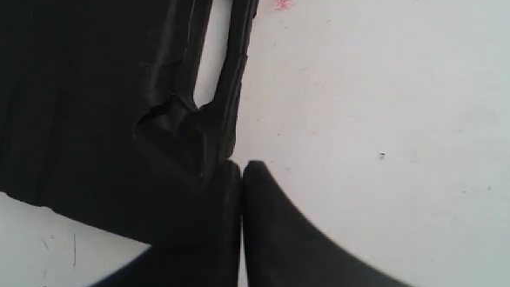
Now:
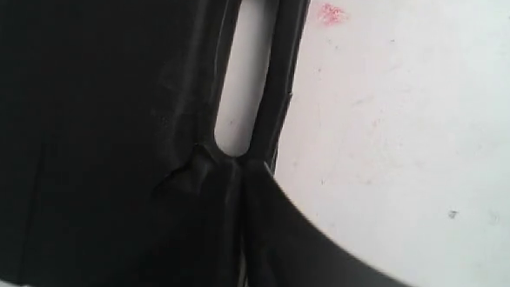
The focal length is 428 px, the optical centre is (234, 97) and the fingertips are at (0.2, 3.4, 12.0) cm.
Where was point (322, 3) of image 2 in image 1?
out of view
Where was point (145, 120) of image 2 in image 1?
[134, 71]
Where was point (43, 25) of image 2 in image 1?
[63, 3]
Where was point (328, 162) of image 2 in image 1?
[282, 117]
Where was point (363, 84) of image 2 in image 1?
[307, 55]
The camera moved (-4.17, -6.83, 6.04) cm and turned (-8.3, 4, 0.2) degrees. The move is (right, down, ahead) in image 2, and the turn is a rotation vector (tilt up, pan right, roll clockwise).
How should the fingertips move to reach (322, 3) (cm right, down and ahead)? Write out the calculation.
In image 1: out of view, so can't triangulate
Estimated depth ≈ 24.7 cm
Right of the camera = (x - centre x) * depth / focal length = (322 - 234) * 24.7 / 428 = 5.1 cm
Down from the camera = (y - centre y) * depth / focal length = (3 - 97) * 24.7 / 428 = -5.4 cm
From the fingertips = (right, down, depth) - fingertips = (5.1, -5.4, 24.7) - (0.2, 3.4, 12.0) = (4.9, -8.8, 12.7) cm
Between the fingers? no
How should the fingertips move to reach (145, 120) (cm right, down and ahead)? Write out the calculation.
In image 1: (134, 71)
Lens distortion: small
Corrected for the turn = (134, 71) rotated by (8.3, -4, -0.2) degrees = (99, 7)
Parallax in y = 7 - 120 = -113 px
Pixels from centre = 7 - 97 = -90 px
Depth = (focal length * move down - pixels from centre * move ahead) / parallax = (428 * (-6.83) - (-90) * 6.04) / (-113) = (-2923.24 - (-543.6)) / (-113) = -2379.64 / (-113) = 21.1 cm
Right of the camera = (x - centre x) * depth / focal length = (145 - 234) * 21.1 / 428 = -4.4 cm
Down from the camera = (y - centre y) * depth / focal length = (120 - 97) * 21.1 / 428 = 1.1 cm
From the fingertips = (right, down, depth) - fingertips = (-4.4, 1.1, 21.1) - (0.2, 3.4, 12.0) = (-4.6, -2.3, 9.1) cm
Between the fingers? no
